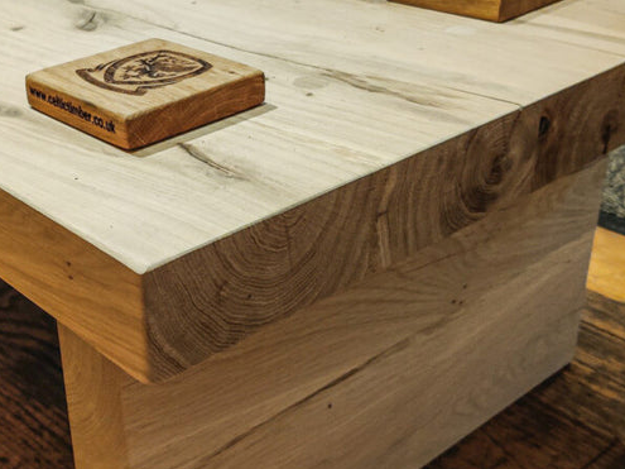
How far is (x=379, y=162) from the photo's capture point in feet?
1.85

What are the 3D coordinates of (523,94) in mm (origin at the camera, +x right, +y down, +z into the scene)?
(139, -93, 665)

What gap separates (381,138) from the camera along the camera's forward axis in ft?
1.95

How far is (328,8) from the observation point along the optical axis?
2.86 ft

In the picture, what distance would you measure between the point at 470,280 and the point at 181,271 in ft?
1.40

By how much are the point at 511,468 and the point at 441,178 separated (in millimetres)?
399

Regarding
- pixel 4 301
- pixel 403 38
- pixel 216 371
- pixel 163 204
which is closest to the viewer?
pixel 163 204

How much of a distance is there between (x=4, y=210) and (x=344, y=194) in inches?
7.7

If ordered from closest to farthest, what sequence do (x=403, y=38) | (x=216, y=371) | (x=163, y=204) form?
(x=163, y=204), (x=216, y=371), (x=403, y=38)

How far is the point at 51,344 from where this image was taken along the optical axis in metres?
1.06

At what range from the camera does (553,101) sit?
2.19 feet

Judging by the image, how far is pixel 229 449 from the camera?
2.23 ft

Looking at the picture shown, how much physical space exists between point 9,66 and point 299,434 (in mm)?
359

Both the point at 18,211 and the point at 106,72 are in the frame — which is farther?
the point at 106,72

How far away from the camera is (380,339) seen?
0.78m

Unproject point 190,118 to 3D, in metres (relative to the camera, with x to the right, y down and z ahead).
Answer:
(-0.08, -0.07, 0.61)

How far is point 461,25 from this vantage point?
32.2 inches

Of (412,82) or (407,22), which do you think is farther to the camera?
(407,22)

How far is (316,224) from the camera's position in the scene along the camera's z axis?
533 mm

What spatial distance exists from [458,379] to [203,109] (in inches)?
15.9

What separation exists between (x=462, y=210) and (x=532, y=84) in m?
0.11

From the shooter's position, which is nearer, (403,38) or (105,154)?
(105,154)

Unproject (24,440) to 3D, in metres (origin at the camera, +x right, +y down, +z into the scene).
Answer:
(-0.28, 0.20, 0.91)
